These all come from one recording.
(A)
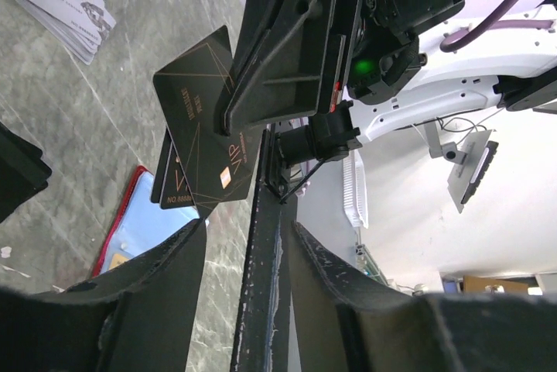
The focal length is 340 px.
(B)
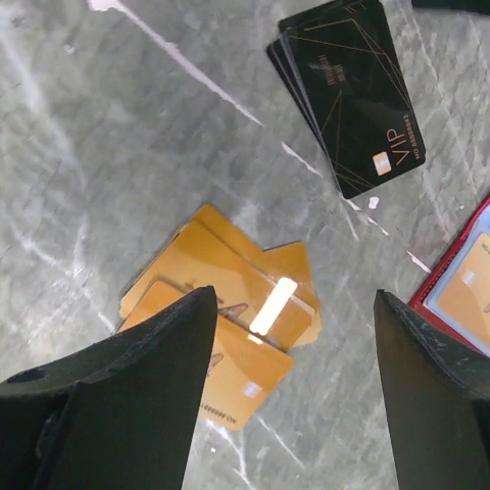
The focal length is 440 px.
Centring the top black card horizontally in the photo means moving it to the left.
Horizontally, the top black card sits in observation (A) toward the left.
